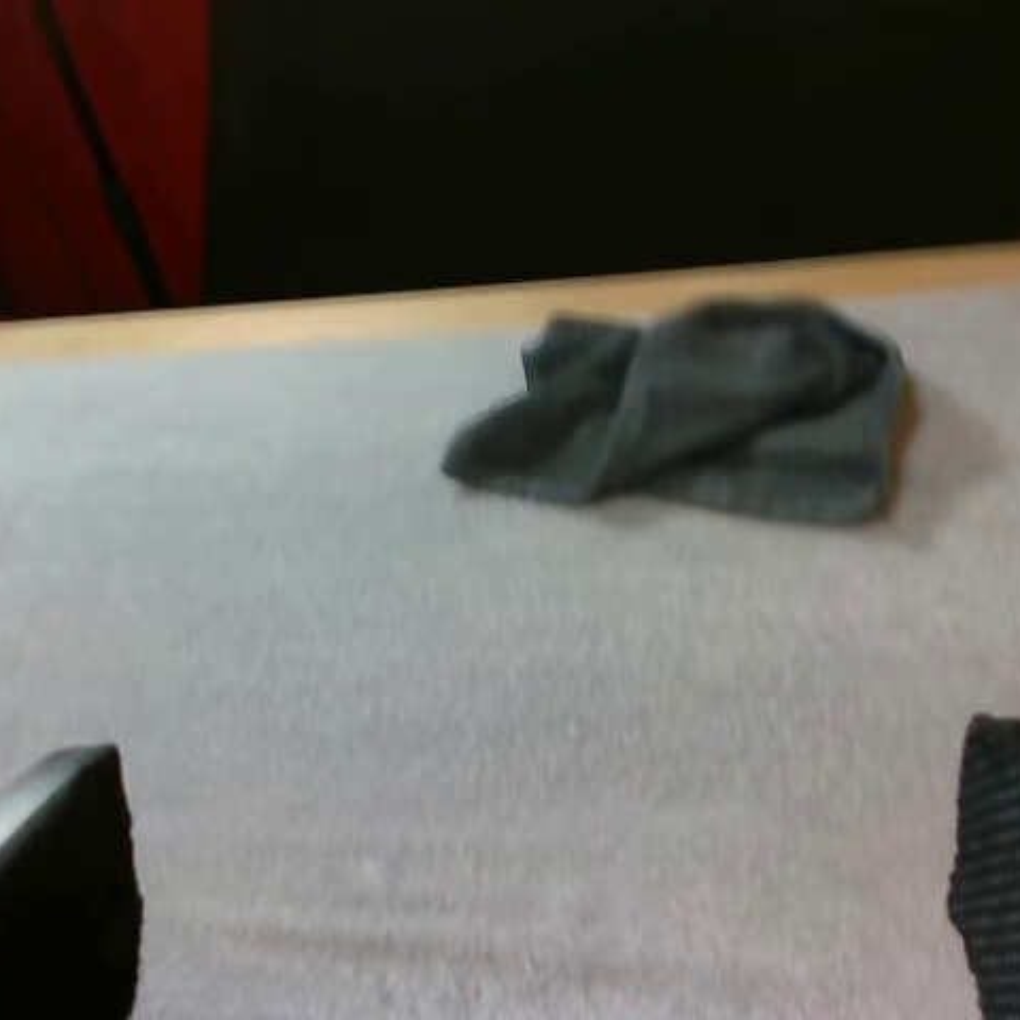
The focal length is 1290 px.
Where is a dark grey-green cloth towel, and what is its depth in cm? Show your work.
Pixel: (736, 404)
Opposite edges: (525, 390), (898, 418)
Size in the image = sqrt((898 - 525)**2 + (418 - 390)**2) = 374 px
True size ~ 19.6 cm
Distance from the camera = focal length * true size / size in the image = 1290 * 19.6 / 374 = 67.6 cm
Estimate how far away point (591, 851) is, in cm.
50.3
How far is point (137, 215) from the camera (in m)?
1.40
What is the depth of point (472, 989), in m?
0.47
